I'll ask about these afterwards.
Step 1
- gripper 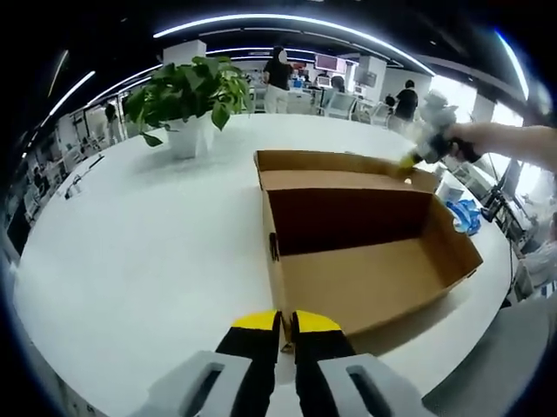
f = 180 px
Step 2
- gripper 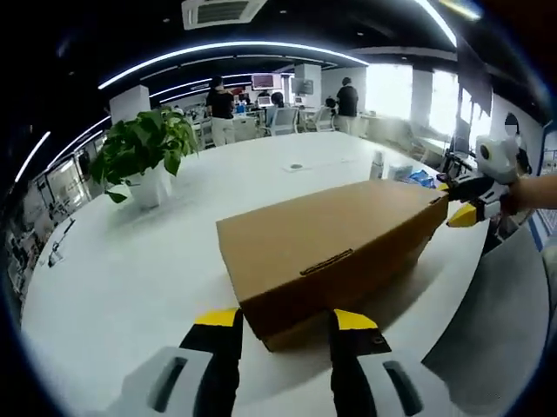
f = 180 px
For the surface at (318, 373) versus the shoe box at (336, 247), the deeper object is the surface at (318, 373).
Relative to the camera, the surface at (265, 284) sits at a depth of 10 cm.
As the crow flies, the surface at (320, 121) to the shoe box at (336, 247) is 325 cm.
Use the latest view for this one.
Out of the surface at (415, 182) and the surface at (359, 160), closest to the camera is the surface at (415, 182).
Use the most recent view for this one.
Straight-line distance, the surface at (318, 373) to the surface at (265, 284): 15 cm.
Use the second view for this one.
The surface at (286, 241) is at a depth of 14 cm.
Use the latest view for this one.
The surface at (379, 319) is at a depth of 20 cm.
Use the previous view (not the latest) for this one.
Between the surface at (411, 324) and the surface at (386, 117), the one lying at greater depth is the surface at (386, 117).
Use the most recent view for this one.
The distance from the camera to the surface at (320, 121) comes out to 276 cm.
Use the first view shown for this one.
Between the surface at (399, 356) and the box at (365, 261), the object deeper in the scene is the box at (365, 261).
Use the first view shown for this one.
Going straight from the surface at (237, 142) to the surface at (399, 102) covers 323 cm.
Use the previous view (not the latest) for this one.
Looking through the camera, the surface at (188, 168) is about 40 cm away.
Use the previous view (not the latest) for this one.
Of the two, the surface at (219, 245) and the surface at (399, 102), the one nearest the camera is the surface at (219, 245).
